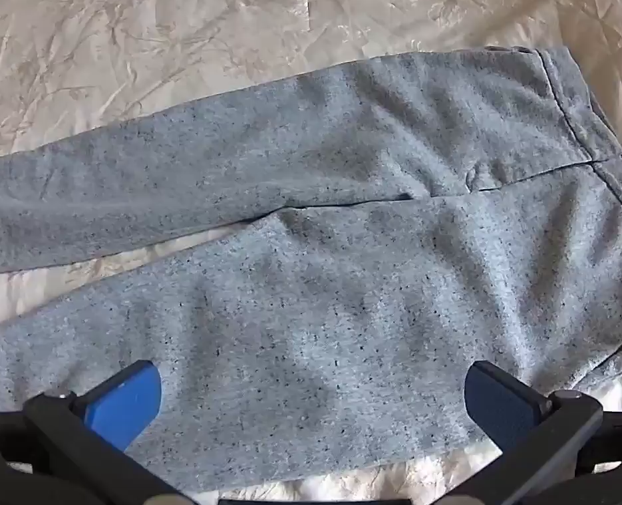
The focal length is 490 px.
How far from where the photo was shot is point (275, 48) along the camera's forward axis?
535 mm

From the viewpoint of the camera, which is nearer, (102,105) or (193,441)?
(193,441)

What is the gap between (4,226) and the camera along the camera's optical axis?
0.423 metres

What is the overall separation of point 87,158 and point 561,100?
470 mm

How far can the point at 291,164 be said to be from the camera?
0.435 meters

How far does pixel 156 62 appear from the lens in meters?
0.542

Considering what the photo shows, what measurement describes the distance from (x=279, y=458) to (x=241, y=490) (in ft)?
0.106

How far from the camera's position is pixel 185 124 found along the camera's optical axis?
47.4 centimetres

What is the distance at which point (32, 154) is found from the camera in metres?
0.476

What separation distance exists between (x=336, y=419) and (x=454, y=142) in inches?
10.14

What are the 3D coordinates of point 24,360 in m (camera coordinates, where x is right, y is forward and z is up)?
(-0.226, 0.346, -0.086)

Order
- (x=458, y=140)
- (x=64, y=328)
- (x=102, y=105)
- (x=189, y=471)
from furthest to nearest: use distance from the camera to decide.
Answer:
(x=102, y=105) > (x=458, y=140) > (x=64, y=328) > (x=189, y=471)

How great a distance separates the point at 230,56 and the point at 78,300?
0.318m

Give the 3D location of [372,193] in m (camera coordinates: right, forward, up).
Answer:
(0.048, 0.391, 0.046)

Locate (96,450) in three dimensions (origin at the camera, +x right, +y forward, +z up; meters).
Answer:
(-0.034, 0.071, -0.032)

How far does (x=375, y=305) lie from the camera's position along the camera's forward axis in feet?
1.129

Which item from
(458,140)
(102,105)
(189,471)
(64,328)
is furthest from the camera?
(102,105)

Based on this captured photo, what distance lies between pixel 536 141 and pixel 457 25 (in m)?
0.214

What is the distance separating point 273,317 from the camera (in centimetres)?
34.9

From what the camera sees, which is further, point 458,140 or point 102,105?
point 102,105

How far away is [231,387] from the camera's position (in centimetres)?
32.4

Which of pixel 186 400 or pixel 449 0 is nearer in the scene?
pixel 186 400

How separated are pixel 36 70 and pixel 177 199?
355 millimetres
